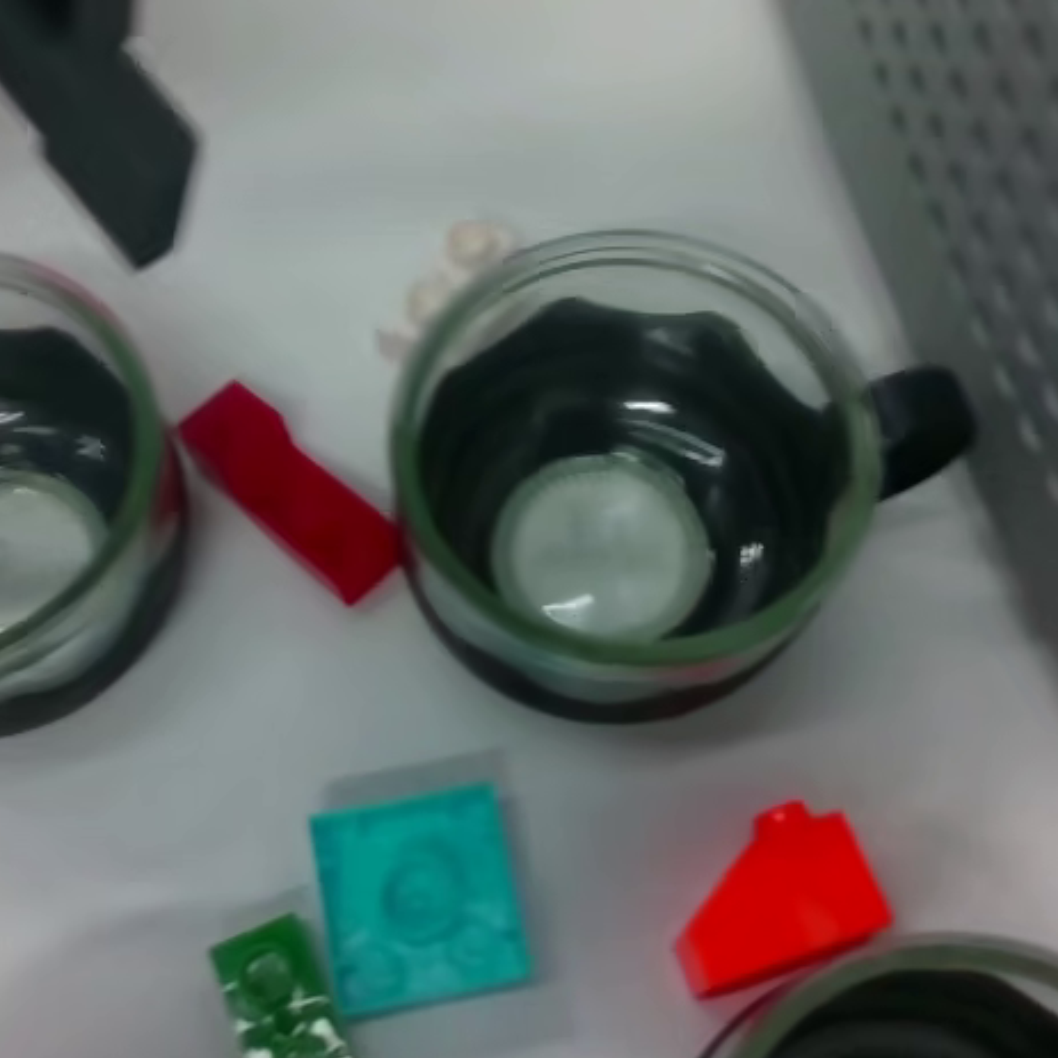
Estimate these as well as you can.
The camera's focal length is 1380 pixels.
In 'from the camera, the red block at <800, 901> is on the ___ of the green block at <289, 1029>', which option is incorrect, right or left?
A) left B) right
A
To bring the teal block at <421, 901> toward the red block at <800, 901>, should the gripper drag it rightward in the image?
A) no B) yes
B
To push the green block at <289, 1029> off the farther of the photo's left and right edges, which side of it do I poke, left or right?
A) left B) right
A
